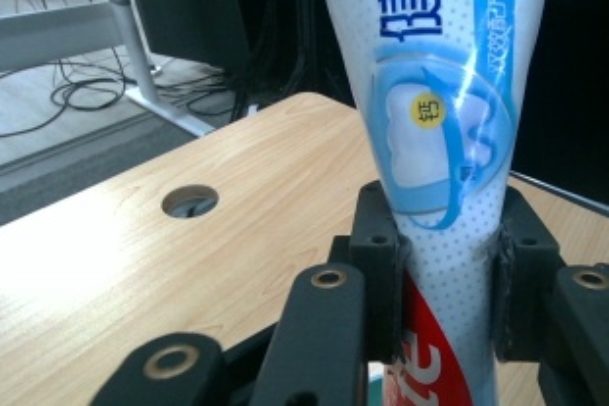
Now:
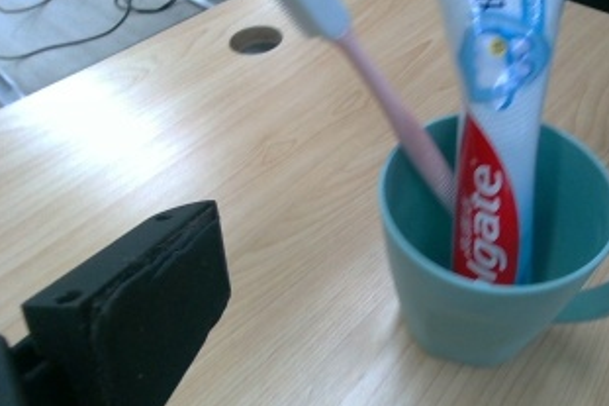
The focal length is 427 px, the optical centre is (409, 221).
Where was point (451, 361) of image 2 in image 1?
out of view
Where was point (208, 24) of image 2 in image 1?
[141, 180]
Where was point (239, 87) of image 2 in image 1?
[167, 257]
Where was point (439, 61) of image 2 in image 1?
hidden
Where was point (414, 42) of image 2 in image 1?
[350, 208]
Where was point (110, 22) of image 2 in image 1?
[42, 118]
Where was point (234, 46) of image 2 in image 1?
[166, 205]
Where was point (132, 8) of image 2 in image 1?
[68, 105]
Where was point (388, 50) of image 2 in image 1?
[325, 216]
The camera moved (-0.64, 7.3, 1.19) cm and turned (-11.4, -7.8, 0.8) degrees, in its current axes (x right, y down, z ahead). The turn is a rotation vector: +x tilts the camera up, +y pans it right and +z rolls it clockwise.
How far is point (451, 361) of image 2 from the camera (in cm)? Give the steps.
Same point in image 1: out of view, so can't triangulate
Depth ≈ 21.7 cm
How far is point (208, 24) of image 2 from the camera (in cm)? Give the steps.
Same point in image 1: (141, 180)
Lens distortion: small
Corrected for the turn = (141, 180) rotated by (11.4, 7.8, -0.8) degrees = (207, 101)
Shift in y = 101 − 24 = 77 px
Pixels from centre = 101 − 221 = -120 px
Depth = (focal length × move down − pixels from centre × move ahead) ÷ shift = (427 × 7.3 − (-120) × 1.19) ÷ 77 = (3117.1 − (-142.8)) ÷ 77 = 3259.9 ÷ 77 = 42.3 cm
